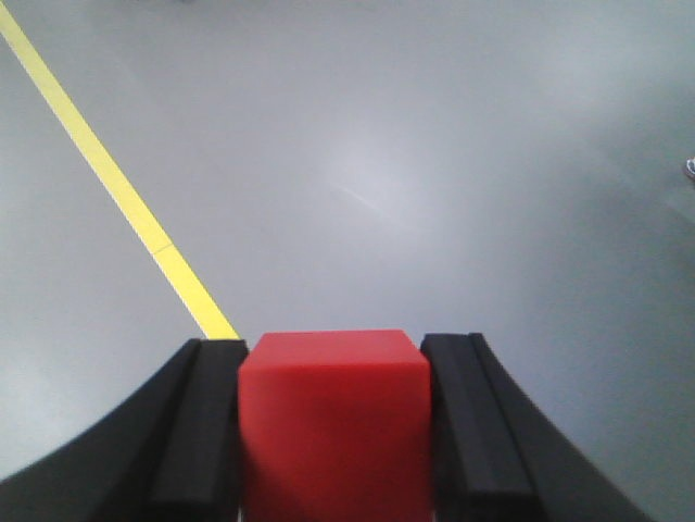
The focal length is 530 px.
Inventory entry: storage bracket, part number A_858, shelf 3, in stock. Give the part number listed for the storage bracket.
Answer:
A_858
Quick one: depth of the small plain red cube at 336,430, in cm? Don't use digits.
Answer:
ten centimetres
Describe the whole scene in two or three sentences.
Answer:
A gripper with dark jaws holds a red block at the bottom of the view. Below it is a smooth grey surface with a yellow stripe running diagonally across the left side. A small, partly visible item sits at the right edge, and the rest of the surface is mostly bare.
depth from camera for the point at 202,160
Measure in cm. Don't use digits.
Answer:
one hundred thirty-eight centimetres
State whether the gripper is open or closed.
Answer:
Closed around an object
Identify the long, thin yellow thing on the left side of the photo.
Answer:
It is a yellow stripe, like a line of tape, on the grey surface.
